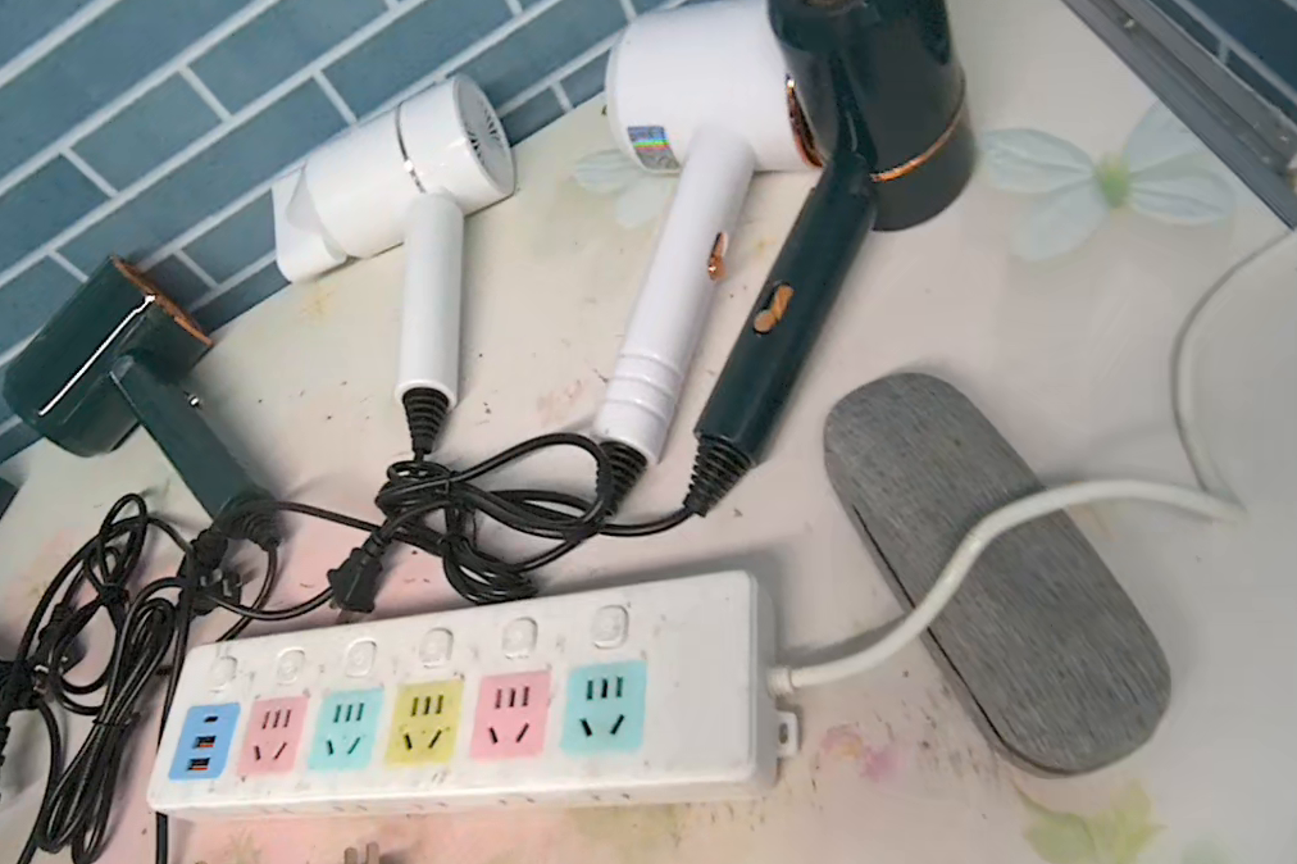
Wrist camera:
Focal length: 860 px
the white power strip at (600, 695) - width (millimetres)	81
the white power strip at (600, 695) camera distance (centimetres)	33.3
